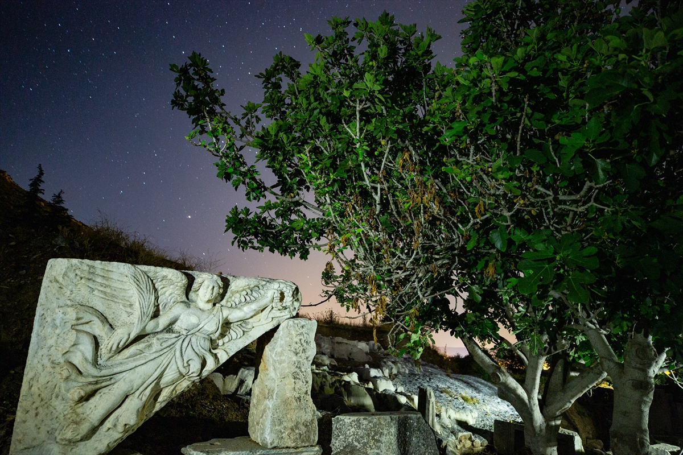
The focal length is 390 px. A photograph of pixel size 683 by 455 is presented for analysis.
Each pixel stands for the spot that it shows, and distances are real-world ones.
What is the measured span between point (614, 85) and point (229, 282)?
10.3ft

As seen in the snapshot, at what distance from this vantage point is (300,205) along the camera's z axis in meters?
5.25

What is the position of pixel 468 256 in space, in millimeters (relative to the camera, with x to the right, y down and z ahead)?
(1360, 309, 4156)

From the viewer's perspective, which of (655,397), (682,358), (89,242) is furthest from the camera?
(655,397)

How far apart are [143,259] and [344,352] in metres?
5.91

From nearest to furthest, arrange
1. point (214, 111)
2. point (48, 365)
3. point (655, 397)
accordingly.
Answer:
point (48, 365)
point (214, 111)
point (655, 397)

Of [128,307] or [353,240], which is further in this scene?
[353,240]

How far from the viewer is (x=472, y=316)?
15.6 ft

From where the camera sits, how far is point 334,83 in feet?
14.1

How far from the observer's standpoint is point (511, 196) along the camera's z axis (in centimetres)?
380

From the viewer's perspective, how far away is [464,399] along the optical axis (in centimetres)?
926

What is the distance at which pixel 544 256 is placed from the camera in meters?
2.68

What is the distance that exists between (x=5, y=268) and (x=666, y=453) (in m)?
10.7

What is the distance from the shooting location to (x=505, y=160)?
3.38 metres

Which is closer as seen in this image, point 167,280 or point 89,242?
point 167,280

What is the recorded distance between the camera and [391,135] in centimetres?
376

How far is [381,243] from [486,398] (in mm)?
7746

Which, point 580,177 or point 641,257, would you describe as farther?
point 580,177

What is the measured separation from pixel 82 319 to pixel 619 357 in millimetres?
6327

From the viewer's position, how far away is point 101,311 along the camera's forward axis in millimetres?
2809

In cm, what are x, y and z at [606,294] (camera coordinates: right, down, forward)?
(238, 60, 347)

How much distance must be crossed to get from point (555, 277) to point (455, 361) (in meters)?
11.8

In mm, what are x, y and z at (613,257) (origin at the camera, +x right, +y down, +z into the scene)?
(2358, 264, 3352)
